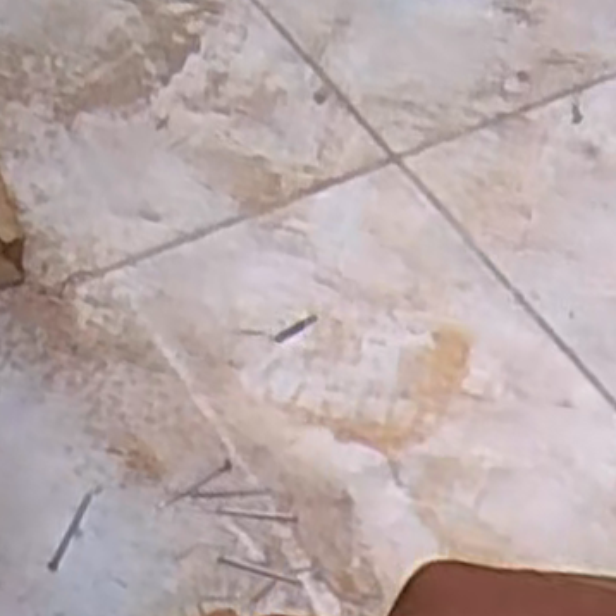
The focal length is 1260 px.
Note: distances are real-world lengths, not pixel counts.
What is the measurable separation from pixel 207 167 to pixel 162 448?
7.26 inches

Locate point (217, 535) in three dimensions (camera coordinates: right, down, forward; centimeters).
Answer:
(-4.1, 10.2, 58.0)

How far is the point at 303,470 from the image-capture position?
23.89 inches

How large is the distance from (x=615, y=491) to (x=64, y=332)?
27.9 cm

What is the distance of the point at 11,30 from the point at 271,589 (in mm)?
401

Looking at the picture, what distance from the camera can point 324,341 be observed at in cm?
65.4

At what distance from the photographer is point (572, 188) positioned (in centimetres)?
74.2

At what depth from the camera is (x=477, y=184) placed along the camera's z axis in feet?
2.430

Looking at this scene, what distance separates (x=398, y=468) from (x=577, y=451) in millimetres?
89

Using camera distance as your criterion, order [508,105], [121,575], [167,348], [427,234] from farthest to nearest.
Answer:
[508,105]
[427,234]
[167,348]
[121,575]

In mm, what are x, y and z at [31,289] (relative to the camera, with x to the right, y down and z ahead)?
(-144, -9, 654)

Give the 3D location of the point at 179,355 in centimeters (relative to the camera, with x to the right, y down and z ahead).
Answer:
(-6.5, 2.4, 63.9)

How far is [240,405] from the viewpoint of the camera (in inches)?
24.57

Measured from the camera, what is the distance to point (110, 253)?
67.6 centimetres

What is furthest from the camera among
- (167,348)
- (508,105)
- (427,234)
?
(508,105)

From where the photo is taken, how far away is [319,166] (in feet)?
2.414

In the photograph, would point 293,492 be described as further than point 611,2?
No

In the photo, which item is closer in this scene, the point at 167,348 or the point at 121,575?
the point at 121,575

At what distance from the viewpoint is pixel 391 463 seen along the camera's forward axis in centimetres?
61.5

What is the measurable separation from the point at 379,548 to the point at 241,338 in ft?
0.424

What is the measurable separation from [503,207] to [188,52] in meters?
0.219

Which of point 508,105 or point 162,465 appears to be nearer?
point 162,465

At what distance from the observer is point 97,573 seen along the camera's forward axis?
1.844 feet
